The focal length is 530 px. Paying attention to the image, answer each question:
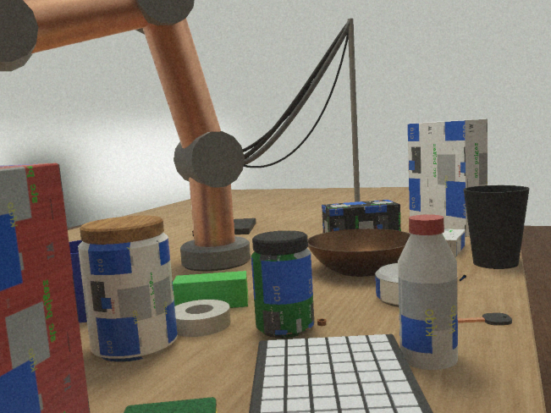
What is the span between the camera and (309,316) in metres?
0.551

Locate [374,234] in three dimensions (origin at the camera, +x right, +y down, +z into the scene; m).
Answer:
(0.160, 0.045, 0.853)

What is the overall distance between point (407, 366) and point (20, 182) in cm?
33.4

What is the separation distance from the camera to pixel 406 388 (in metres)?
0.390

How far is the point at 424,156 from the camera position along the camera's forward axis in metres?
1.044

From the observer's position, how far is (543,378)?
6.298 ft

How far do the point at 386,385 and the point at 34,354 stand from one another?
0.269 meters

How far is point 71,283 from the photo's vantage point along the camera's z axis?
0.821 feet

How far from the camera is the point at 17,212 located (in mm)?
220

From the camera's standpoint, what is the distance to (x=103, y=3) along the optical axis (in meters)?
0.733

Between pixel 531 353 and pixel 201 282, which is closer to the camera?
pixel 531 353

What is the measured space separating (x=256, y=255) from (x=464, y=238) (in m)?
0.484

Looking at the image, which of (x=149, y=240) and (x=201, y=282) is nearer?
(x=149, y=240)

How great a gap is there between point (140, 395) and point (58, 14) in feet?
1.689

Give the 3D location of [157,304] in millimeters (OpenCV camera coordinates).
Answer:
(-115, 96, 517)

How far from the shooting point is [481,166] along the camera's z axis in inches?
38.10

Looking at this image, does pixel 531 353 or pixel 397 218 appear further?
pixel 397 218
